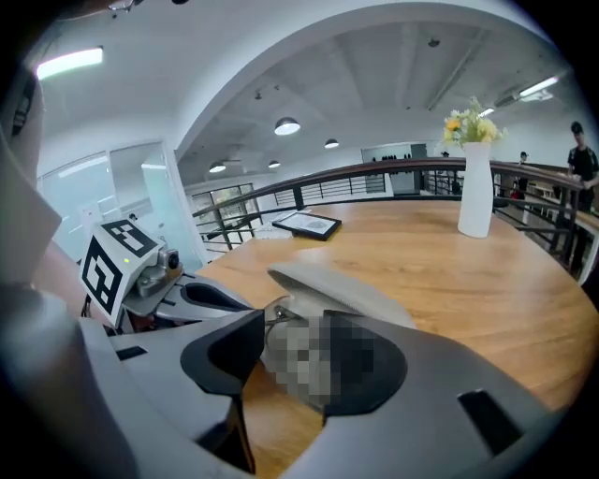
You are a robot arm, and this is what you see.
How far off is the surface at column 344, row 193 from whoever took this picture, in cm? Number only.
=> 567.4
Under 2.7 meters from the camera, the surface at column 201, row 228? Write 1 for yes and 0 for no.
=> 0
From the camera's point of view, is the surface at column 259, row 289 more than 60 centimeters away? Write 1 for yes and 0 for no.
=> 0
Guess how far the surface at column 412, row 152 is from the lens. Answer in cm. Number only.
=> 415.6
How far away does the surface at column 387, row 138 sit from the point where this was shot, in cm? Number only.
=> 411.9
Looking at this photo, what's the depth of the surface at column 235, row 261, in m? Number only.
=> 0.400
